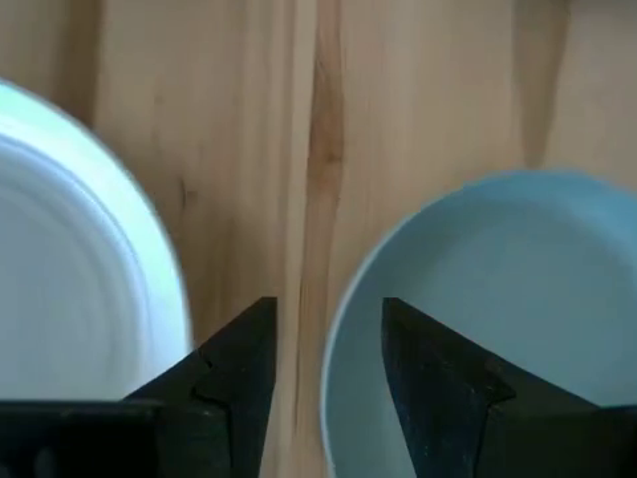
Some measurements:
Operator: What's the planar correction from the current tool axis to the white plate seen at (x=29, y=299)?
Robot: left: 11 cm, then down: 2 cm
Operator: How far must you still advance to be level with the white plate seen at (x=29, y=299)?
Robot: 5 cm
